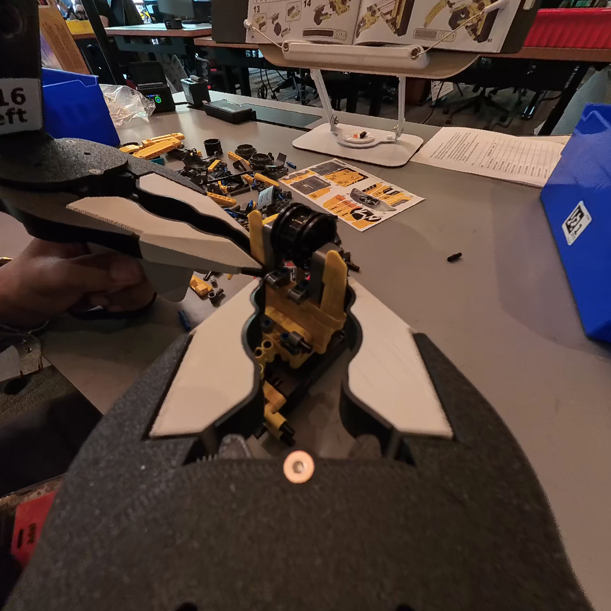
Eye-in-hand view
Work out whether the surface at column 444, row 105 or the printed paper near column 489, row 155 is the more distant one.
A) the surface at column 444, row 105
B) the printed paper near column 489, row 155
A
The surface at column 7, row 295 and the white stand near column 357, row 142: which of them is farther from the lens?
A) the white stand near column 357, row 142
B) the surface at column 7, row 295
A
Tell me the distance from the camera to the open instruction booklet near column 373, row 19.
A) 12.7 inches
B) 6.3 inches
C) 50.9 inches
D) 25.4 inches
A
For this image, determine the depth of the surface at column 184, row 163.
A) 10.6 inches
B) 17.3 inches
B
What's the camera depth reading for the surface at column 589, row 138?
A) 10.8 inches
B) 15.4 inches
A
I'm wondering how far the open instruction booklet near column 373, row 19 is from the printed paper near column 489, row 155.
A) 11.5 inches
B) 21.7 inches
A
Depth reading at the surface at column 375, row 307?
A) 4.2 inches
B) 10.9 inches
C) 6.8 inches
A
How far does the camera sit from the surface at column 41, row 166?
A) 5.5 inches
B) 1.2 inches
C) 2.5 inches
A
